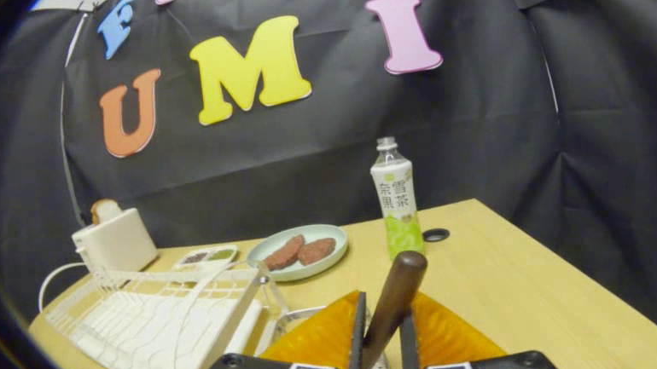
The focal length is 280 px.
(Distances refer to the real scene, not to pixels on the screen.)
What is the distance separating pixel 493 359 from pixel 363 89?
73.2 centimetres

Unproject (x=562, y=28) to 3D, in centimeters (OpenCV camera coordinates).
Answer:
(62.4, -52.6, 42.6)

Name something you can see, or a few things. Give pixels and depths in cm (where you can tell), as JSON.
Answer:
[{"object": "spoon", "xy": [395, 300], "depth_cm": 9.9}, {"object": "white wire dish rack", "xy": [159, 321]}]

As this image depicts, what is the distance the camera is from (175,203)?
30.74 inches

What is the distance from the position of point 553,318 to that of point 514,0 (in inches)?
40.18

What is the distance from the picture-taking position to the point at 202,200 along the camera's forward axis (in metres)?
0.775

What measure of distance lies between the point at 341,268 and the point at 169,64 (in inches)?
34.44

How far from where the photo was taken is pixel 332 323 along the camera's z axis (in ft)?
0.358

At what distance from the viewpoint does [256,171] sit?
0.752 m

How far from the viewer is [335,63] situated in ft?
2.273

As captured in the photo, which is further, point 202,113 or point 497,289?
point 202,113

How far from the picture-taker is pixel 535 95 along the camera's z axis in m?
0.608

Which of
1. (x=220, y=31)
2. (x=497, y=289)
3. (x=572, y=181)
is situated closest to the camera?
(x=497, y=289)

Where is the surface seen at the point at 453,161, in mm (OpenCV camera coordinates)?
(344, -74, 705)

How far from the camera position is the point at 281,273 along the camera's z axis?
0.424 m

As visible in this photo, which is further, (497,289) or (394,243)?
(394,243)

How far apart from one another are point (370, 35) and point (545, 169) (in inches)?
27.78

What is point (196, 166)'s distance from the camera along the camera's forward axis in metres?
0.762
